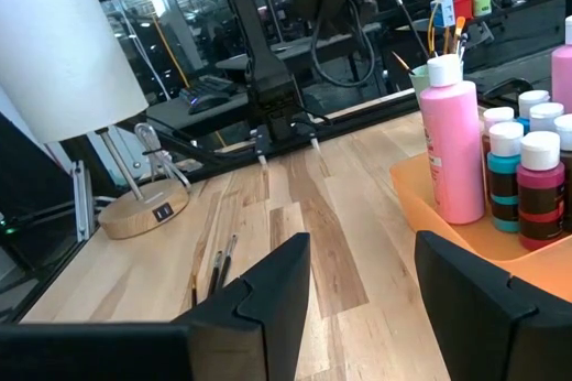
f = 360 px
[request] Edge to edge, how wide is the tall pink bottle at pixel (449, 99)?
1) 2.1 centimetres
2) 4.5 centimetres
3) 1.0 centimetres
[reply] 2)
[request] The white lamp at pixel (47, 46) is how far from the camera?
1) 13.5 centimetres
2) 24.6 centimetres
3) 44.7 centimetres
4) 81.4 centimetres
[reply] 3)
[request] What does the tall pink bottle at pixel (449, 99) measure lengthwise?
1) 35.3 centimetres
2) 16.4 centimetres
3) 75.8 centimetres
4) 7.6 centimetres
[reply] 2)
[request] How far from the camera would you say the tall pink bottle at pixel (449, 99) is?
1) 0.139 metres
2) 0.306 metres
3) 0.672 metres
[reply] 2)
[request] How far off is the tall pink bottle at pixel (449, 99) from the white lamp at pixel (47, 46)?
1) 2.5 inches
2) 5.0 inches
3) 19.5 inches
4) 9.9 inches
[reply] 3)
